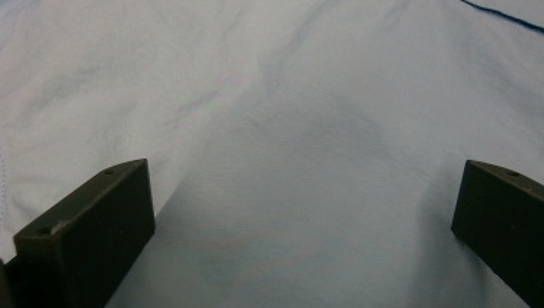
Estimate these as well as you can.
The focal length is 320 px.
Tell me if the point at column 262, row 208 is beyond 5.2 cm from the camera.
Yes.
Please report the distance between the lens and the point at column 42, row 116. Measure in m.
0.116 m.
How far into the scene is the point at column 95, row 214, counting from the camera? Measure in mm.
61 mm.
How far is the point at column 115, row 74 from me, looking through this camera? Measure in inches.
4.9 in.
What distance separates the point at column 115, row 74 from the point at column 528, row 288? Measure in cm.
14.3 cm.
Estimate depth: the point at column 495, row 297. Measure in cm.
8.6 cm.
